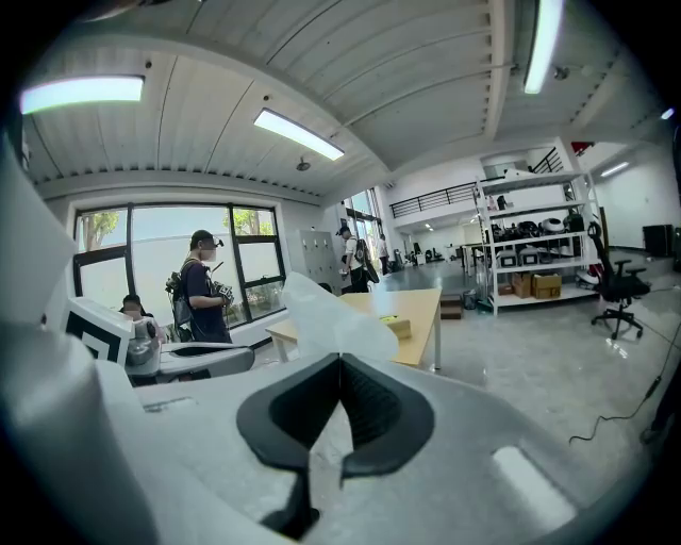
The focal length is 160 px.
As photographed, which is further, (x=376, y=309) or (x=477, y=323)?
(x=477, y=323)

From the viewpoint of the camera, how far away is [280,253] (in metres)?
3.033

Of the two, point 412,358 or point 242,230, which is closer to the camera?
point 412,358

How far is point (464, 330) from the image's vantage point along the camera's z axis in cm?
165.8

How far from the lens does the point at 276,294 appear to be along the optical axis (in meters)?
2.968

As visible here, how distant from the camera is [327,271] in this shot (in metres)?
3.105

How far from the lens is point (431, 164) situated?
2213 millimetres

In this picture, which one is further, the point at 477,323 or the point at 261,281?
the point at 261,281

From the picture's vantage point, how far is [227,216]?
2.289m

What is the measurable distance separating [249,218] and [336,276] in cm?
201.8

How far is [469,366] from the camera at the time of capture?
42.91 inches

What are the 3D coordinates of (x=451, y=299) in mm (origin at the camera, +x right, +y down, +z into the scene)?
(1666, 383, 2191)

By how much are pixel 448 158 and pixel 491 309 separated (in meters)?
2.476

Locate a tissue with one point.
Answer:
(318, 309)

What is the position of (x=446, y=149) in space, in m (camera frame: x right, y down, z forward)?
(1.705, -2.069, 1.994)

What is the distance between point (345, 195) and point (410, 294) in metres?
2.783

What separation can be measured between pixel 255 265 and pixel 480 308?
3.778m

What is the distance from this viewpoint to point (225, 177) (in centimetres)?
189.2
